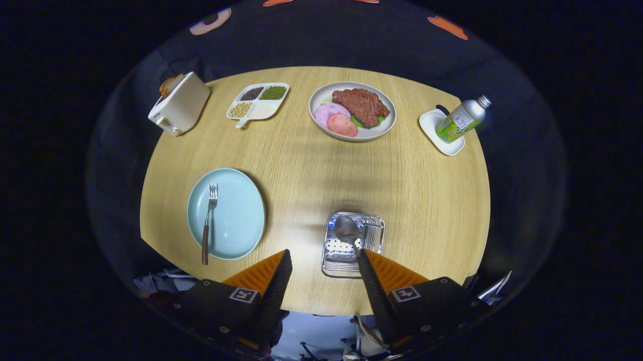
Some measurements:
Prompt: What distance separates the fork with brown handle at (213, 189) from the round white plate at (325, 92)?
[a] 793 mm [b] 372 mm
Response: [b] 372 mm

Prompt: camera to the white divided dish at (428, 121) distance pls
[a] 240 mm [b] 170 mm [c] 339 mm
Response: [c] 339 mm

